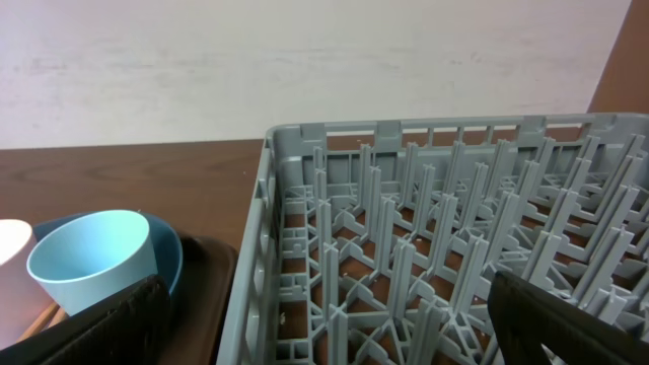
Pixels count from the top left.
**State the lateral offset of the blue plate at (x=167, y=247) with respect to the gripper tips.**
14.2 cm to the left

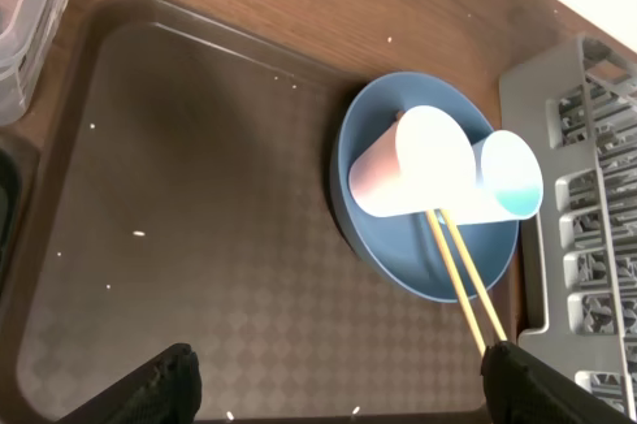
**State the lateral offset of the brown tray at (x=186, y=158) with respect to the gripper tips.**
10.9 cm to the left

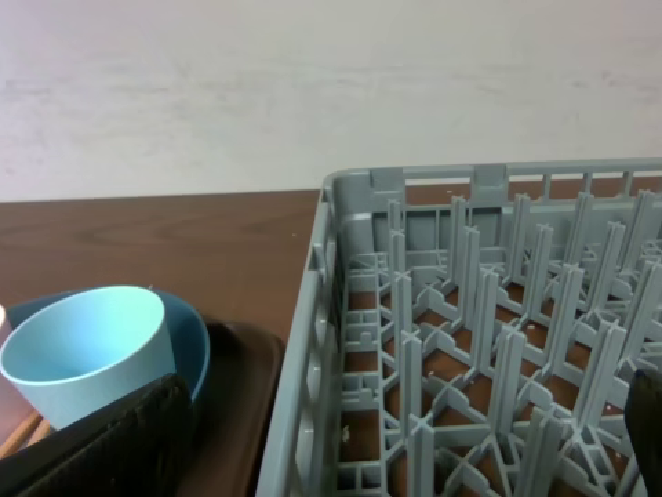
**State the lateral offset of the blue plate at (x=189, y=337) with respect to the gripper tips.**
14.2 cm to the left

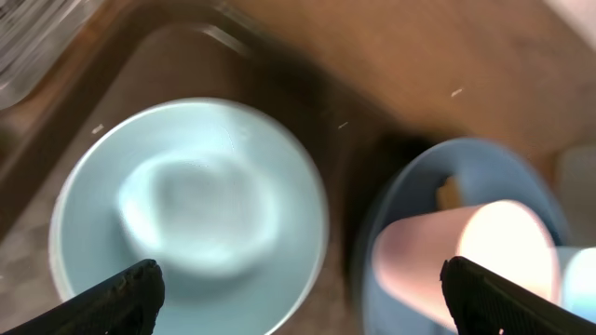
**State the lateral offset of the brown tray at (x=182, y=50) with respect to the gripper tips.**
7.5 cm to the left

